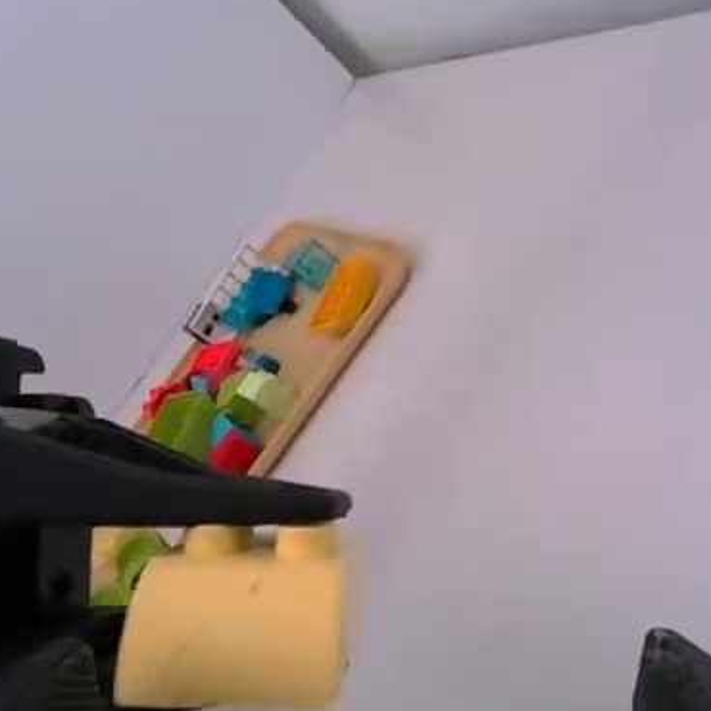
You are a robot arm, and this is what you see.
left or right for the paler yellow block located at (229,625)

That's left.

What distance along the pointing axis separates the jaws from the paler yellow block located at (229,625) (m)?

Something like 0.015 meters.

